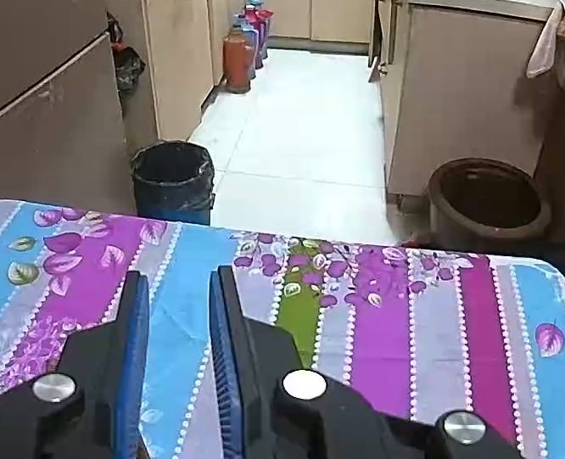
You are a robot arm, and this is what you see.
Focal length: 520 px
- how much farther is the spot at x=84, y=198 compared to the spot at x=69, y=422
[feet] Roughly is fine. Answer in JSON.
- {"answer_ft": 4}
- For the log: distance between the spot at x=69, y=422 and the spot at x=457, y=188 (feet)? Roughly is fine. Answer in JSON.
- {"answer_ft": 5}
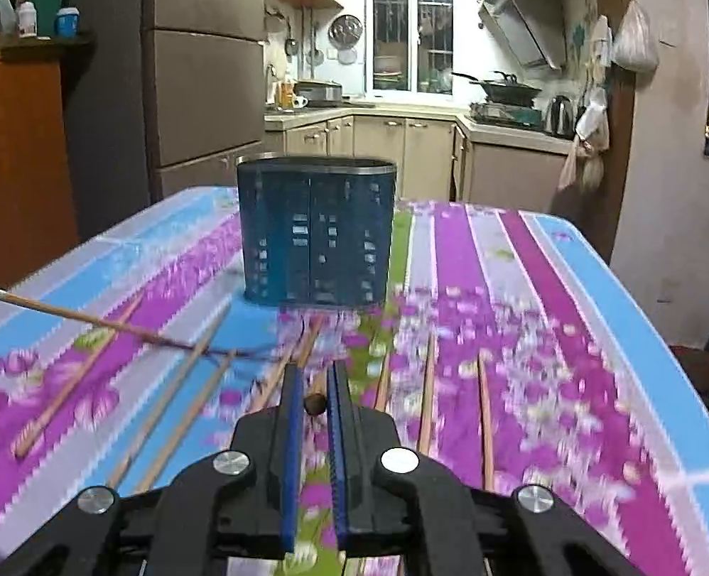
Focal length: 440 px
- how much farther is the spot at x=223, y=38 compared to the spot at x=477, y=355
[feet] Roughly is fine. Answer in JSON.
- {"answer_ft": 2}
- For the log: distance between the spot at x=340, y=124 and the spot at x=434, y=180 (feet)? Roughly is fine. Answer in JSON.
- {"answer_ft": 3}
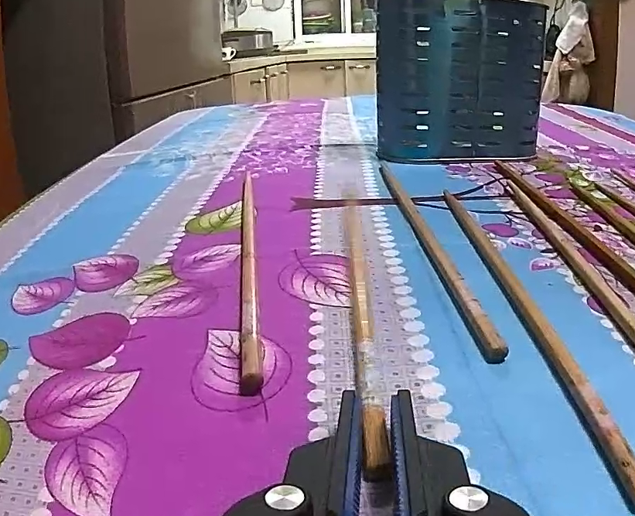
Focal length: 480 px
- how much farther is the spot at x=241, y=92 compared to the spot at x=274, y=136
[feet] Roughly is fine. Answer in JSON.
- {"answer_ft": 5}
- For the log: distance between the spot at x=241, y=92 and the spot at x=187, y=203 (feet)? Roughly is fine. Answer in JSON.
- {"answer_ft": 6}
